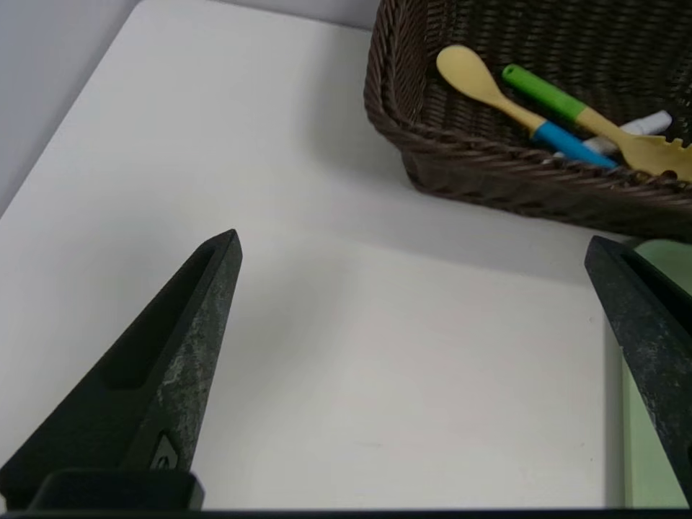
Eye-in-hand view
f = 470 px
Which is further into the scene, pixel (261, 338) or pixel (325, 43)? Pixel (325, 43)
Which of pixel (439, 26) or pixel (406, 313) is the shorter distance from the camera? Pixel (406, 313)
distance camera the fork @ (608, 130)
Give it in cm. Approx. 33.4 centimeters
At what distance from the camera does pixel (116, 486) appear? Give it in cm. Approx. 5.9 centimeters
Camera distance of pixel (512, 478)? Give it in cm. Approx. 26.0 centimeters
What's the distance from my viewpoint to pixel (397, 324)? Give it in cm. Approx. 30.0 centimeters
